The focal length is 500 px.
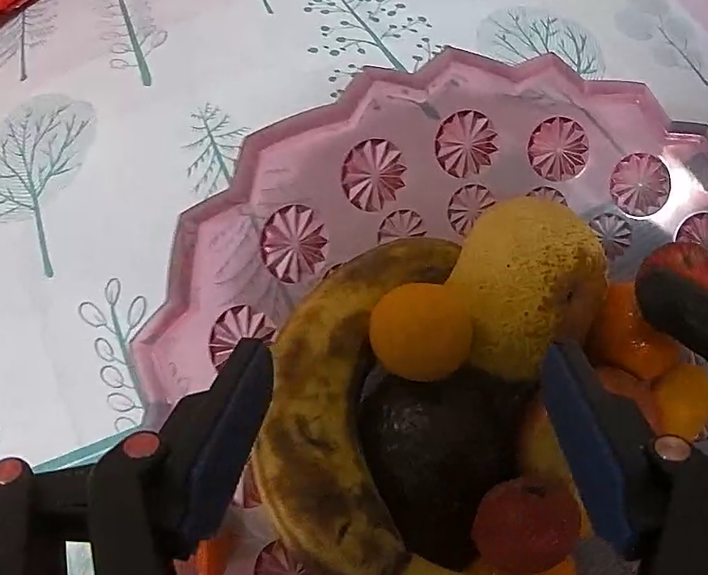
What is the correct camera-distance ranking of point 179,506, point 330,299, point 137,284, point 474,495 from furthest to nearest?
1. point 137,284
2. point 330,299
3. point 474,495
4. point 179,506

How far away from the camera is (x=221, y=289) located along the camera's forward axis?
0.555 feet

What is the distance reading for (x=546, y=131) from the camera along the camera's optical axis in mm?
201

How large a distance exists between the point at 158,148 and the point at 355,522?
214 mm

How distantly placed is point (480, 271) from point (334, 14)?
8.42 inches

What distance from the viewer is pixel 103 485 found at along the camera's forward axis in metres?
0.073

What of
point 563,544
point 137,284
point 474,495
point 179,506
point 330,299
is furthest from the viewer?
point 137,284

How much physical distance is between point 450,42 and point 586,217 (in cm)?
14.6

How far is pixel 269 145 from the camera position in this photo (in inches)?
6.78

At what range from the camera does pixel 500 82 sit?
0.191 metres

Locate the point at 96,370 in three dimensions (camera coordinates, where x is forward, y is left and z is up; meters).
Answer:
(0.215, 0.123, -0.043)

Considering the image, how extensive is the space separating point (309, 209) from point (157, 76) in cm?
16.2

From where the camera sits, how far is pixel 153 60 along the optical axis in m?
0.272

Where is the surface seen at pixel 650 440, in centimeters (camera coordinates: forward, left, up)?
(7.8, -5.4, -3.0)

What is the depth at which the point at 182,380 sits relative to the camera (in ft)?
0.504

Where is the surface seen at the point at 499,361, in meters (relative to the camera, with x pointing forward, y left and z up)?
(0.164, -0.049, -0.026)

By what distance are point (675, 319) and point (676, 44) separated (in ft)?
0.963

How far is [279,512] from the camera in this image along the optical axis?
0.440 feet

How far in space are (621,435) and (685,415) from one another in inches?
4.87

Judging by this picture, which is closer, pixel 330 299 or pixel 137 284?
pixel 330 299

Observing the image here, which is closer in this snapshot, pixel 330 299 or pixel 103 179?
pixel 330 299

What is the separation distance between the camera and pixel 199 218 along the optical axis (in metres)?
0.162

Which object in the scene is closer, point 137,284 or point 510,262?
point 510,262
